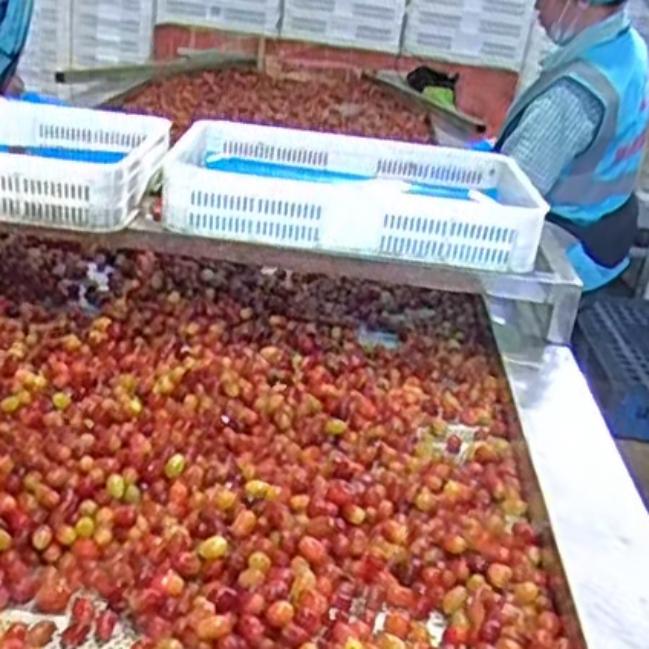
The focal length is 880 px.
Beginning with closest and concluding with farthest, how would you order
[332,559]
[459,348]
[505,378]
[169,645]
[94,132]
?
[169,645] < [332,559] < [505,378] < [459,348] < [94,132]

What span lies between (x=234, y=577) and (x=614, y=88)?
4.520ft

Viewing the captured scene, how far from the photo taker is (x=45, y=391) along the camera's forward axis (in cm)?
118.4

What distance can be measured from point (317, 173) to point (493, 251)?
516 millimetres

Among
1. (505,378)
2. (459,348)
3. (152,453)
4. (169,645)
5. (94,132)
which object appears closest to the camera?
(169,645)

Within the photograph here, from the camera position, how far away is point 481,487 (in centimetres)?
112.7

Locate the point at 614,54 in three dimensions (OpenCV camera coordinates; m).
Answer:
(0.592, -0.551, 1.793)

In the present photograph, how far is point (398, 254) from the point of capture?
140.9cm

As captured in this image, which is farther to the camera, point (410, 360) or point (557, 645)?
point (410, 360)

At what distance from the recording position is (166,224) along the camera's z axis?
1.444m

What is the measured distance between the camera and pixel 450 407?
1.321 meters

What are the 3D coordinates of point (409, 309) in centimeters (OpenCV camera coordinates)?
(16.5, -2.8, 171.3)

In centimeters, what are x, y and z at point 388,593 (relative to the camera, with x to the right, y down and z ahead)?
(6.4, 27.1, 89.0)

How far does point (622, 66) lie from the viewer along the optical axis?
1829mm

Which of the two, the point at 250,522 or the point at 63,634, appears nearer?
the point at 63,634

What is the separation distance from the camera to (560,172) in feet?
6.608

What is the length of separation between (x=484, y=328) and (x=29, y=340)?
0.807 metres

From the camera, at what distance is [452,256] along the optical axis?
140.2 cm

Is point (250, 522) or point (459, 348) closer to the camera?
point (250, 522)

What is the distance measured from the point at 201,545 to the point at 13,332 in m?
0.560

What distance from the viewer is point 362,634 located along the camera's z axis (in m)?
0.830

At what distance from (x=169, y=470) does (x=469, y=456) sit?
1.357 ft

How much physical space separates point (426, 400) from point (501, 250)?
273 mm
